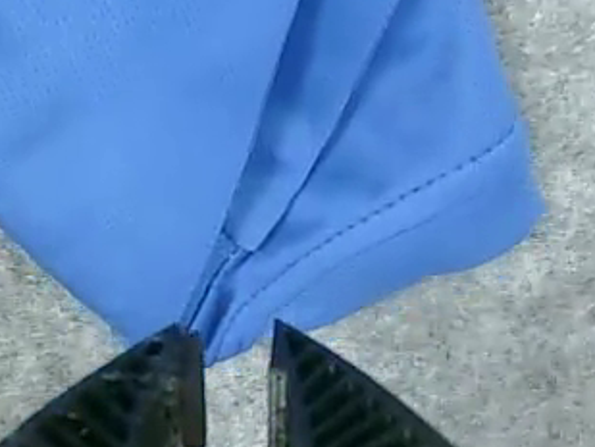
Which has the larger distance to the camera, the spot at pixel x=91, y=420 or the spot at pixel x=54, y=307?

The spot at pixel x=54, y=307 is the more distant one.

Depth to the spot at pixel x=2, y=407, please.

Its depth is about 22.2 centimeters.

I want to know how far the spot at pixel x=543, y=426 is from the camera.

I'd say 23.7 centimeters.

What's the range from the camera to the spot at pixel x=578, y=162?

I'd estimate 20.4 centimeters.

